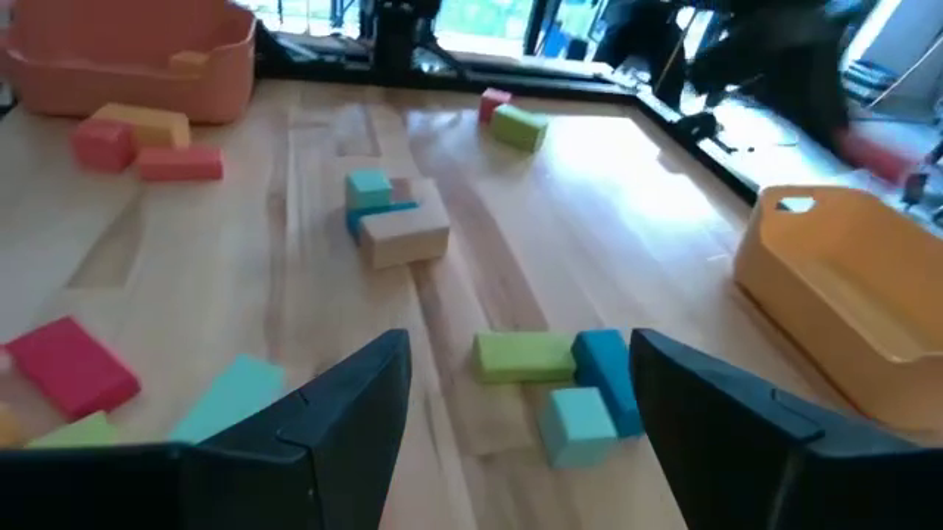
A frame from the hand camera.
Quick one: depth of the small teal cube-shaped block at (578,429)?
24.7 centimeters or so.
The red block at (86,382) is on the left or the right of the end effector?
Confirmed: left.
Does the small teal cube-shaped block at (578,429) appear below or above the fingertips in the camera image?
In the camera image, the small teal cube-shaped block at (578,429) is below the fingertips.
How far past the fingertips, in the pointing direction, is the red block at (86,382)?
10.1 centimeters or so.
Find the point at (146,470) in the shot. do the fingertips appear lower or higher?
The fingertips are higher in the shot.
